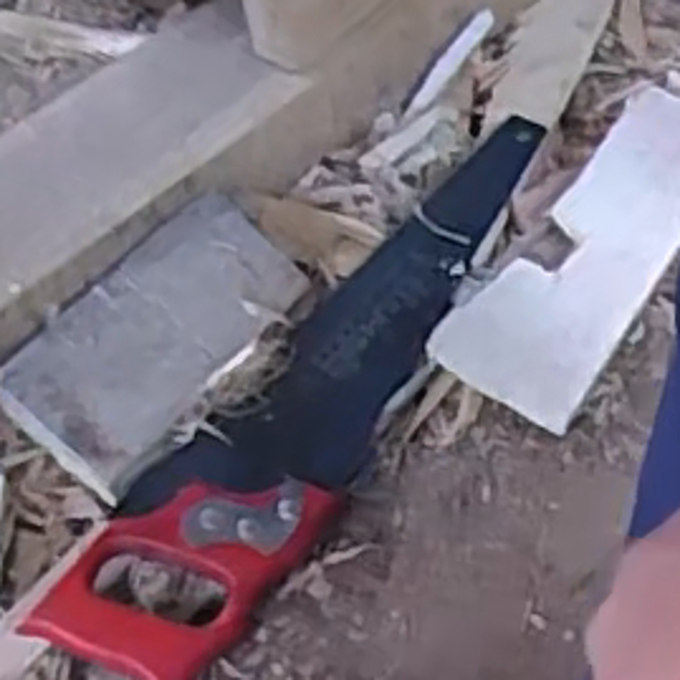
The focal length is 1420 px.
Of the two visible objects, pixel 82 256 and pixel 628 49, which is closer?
pixel 82 256

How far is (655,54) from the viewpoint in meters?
0.94

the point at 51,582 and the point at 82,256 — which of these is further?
the point at 82,256

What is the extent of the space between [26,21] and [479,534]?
524mm

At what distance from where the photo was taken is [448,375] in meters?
0.78

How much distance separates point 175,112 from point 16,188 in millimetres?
104

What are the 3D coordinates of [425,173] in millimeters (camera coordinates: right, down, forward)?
(54, -105, 890)

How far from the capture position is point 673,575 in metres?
0.30

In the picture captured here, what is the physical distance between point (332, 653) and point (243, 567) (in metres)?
0.06

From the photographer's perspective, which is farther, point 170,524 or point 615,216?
point 615,216

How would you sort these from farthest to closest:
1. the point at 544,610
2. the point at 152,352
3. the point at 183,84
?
the point at 183,84, the point at 152,352, the point at 544,610

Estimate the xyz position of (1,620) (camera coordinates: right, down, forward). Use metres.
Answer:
(-0.168, 0.140, 0.720)

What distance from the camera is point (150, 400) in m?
0.77

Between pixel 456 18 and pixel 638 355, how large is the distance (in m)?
0.30

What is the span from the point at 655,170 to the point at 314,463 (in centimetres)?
26.6

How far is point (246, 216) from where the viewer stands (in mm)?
832

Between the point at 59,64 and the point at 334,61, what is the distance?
0.24 meters

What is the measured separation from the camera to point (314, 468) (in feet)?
2.51

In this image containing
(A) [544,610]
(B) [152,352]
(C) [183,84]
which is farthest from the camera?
(C) [183,84]

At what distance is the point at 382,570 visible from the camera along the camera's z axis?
0.73 metres

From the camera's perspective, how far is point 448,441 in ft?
2.54

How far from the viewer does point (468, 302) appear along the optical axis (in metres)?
0.79

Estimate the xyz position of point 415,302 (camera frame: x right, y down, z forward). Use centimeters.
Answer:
(4.3, -2.2, 80.5)
